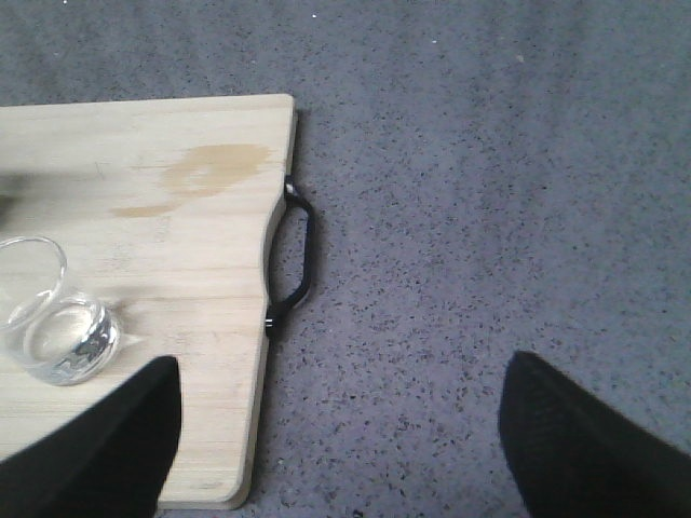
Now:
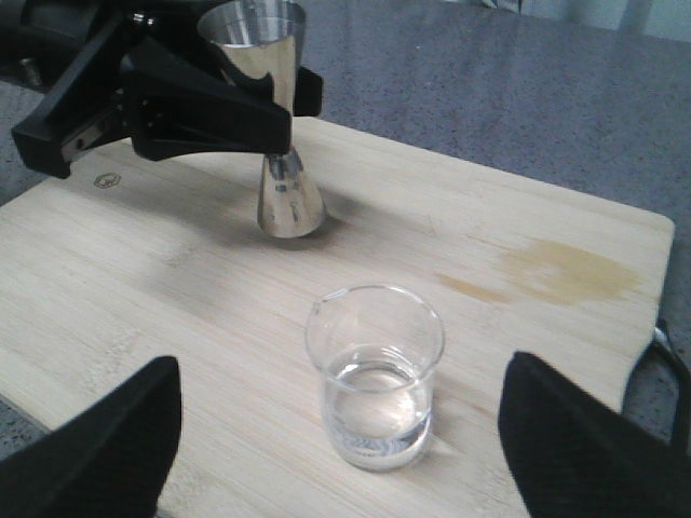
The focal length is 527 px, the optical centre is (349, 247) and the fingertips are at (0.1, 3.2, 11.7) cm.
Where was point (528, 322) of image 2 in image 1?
[190, 218]
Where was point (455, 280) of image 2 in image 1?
[126, 209]
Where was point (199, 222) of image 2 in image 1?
out of view
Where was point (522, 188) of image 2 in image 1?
[174, 109]
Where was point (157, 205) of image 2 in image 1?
out of view
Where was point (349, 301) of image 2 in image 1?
out of view
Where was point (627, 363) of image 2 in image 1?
[265, 217]
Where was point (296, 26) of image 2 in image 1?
out of view
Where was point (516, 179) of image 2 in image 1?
[168, 103]
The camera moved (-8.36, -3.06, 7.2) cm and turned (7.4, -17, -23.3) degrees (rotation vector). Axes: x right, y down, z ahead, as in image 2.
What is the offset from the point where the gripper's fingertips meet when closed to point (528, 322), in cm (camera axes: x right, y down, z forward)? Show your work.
Same point in image 1: (190, 218)
Lens distortion: small
Without the rotation = (190, 218) rotated by (-7.4, 17, 23.3) degrees = (357, 257)
Shift in x = 357 - 528 = -171 px
Pixels from centre = 357 - 349 = 8 px
Depth = (focal length * move right - pixels from centre * move ahead) / shift = (527 * (-8.36) - 8 * 7.2) / (-171) = (-4405.72 - 57.6) / (-171) = -4463.32 / (-171) = 26.1 cm
Right of the camera = (x - centre x) * depth / focal length = (528 - 349) * 26.1 / 527 = 8.9 cm
Down from the camera = (y - centre y) * depth / focal length = (322 - 247) * 26.1 / 527 = 3.7 cm
From the fingertips = (right, down, depth) - fingertips = (8.9, 3.7, 26.1) - (0.1, 3.2, 11.7) = (8.8, 0.5, 14.4) cm
Between the fingers? no
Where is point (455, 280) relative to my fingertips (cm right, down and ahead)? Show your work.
Same point in image 1: (126, 209)
Lens distortion: small
Without the rotation = (126, 209) rotated by (-7.4, 17, 23.3) degrees = (308, 228)
Shift in x = 308 - 455 = -147 px
Pixels from centre = 308 - 349 = -41 px
Depth = (focal length * move right - pixels from centre * move ahead) / shift = (527 * (-8.36) - (-41) * 7.2) / (-147) = (-4405.72 - (-295.2)) / (-147) = -4110.52 / (-147) = 28.0 cm
Right of the camera = (x - centre x) * depth / focal length = (455 - 349) * 28.0 / 527 = 5.6 cm
Down from the camera = (y - centre y) * depth / focal length = (280 - 247) * 28.0 / 527 = 1.8 cm
From the fingertips = (right, down, depth) - fingertips = (5.6, 1.8, 28.0) - (0.1, 3.2, 11.7) = (5.5, -1.4, 16.3) cm
Between the fingers? no
